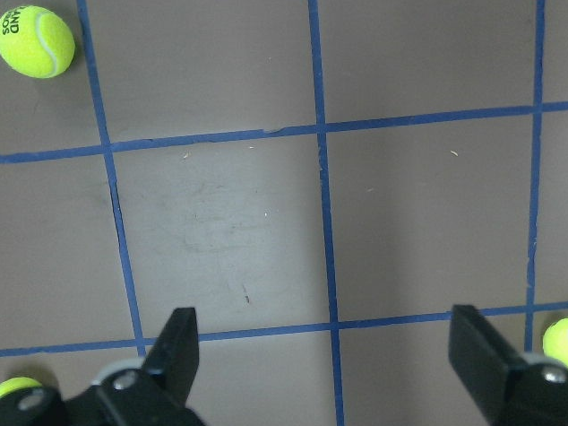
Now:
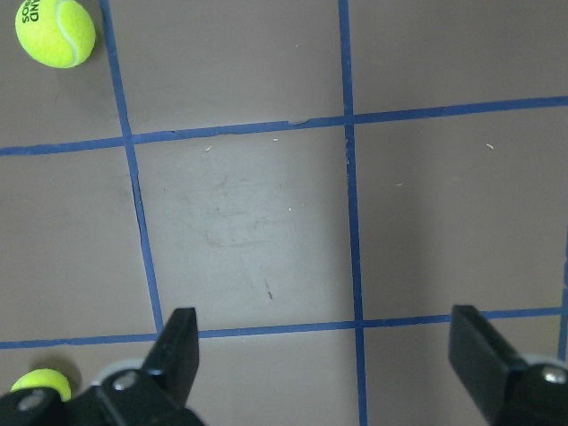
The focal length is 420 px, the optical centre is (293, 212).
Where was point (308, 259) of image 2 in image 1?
[284, 263]
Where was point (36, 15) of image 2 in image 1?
[16, 27]
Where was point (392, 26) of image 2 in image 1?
[361, 40]
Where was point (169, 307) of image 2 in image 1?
[148, 312]
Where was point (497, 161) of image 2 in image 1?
[462, 167]
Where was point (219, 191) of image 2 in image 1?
[196, 197]
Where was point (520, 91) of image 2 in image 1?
[481, 101]
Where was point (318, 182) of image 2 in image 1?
[293, 188]
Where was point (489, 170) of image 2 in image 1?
[454, 176]
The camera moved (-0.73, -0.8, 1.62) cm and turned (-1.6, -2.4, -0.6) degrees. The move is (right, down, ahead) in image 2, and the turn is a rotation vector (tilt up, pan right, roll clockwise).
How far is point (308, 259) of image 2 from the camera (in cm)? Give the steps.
Same point in image 1: (284, 263)
Lens distortion: small
With the camera's turn undone = (284, 263) rotated by (1.6, 2.4, 0.6) degrees = (301, 251)
Disparity in y = 251 - 259 = -8 px, too small to triangulate
Estimated depth ≈ 47.9 cm
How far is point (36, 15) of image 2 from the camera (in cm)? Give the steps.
Same point in image 1: (16, 27)
Lens distortion: small
With the camera's turn undone = (16, 27) rotated by (1.6, 2.4, 0.6) degrees = (39, 15)
Disparity in x = 39 - 36 = 3 px, too small to triangulate
Estimated depth ≈ 36.7 cm
